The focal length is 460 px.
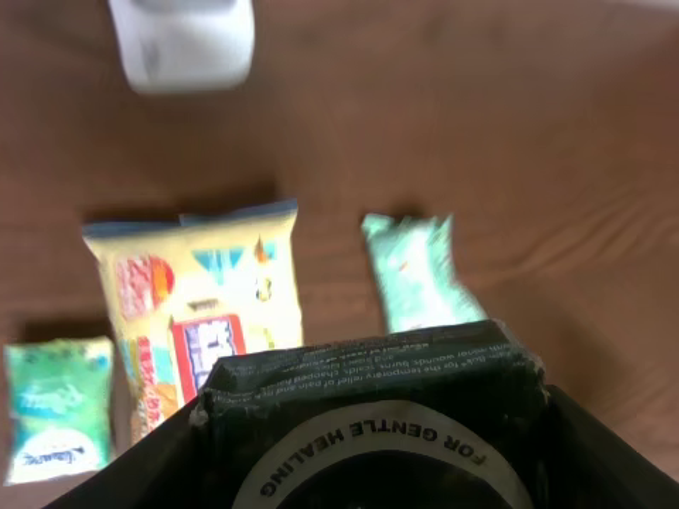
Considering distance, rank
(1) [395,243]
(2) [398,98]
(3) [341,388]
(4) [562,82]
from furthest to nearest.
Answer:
(4) [562,82], (2) [398,98], (1) [395,243], (3) [341,388]

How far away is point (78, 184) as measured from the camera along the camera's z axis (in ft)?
1.031

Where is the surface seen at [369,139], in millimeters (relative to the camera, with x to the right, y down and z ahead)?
(27, -102, 406)

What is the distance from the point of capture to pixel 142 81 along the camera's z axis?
1.065 ft

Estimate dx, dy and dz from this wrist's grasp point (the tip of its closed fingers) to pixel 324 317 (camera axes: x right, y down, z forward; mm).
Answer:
(-16, 15, 265)

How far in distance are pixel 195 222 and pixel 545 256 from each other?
34.1 cm

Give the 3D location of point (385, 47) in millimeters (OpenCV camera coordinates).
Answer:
(44, -196, 432)

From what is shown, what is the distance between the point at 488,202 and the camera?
0.444 m

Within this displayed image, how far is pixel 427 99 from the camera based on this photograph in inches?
17.31

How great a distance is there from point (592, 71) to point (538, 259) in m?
0.273

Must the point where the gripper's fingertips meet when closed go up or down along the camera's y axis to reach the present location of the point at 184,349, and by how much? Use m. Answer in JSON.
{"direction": "down", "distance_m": 0.024}

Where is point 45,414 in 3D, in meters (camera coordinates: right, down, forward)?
(-0.158, 0.087, 0.255)

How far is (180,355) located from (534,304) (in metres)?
0.329

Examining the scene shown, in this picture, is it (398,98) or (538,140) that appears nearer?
(398,98)

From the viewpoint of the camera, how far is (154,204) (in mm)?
330

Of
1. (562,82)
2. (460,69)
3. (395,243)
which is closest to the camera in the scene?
(395,243)

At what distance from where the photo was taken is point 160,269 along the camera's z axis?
288 millimetres

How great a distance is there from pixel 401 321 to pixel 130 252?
19.6 cm

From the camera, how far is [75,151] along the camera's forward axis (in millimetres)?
317

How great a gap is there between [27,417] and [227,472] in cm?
23.6

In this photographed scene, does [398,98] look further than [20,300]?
Yes

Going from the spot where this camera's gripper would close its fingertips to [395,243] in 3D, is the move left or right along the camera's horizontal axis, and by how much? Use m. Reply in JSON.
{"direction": "right", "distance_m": 0.039}

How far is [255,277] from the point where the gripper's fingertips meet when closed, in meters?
0.221

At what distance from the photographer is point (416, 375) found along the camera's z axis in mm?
77

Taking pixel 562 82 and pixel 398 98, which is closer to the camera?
pixel 398 98

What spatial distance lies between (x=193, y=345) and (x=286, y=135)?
0.603 ft

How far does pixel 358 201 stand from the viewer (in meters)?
0.390
